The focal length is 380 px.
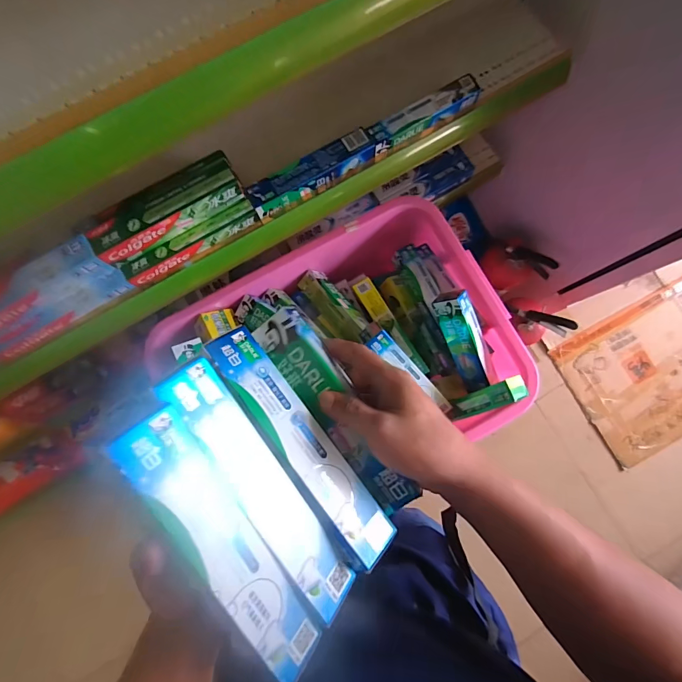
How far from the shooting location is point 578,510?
4.217 feet

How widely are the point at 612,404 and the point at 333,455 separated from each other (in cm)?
140.3

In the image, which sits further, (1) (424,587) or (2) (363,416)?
(1) (424,587)

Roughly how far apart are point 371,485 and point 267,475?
9.2cm

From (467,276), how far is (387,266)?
0.961 ft

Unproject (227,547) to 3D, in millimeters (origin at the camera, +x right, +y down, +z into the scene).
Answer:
(-68, 124, 227)

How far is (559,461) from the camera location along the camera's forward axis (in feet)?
4.378

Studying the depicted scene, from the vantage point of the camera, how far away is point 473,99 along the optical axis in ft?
1.894

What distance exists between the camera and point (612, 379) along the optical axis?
1.338 m

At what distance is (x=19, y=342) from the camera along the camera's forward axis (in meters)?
0.518

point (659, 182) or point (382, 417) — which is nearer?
point (382, 417)

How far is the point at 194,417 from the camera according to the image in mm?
230

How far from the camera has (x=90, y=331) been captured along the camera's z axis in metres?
0.578

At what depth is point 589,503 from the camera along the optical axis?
1268 mm

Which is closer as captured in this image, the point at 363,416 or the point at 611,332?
the point at 363,416

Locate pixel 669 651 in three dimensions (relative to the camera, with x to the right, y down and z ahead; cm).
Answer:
(20.0, 18.9, 22.9)

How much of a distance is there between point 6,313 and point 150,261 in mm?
186

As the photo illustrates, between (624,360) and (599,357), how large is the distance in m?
0.083

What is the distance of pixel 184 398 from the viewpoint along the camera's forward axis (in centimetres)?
22.8

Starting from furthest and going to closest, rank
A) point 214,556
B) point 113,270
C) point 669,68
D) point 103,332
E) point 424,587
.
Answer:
point 669,68, point 103,332, point 113,270, point 424,587, point 214,556

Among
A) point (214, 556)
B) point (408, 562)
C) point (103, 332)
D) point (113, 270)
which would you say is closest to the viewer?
point (214, 556)

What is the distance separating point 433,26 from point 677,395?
1.451m

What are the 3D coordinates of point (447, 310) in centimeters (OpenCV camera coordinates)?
(16.3, -4.6, 57.6)
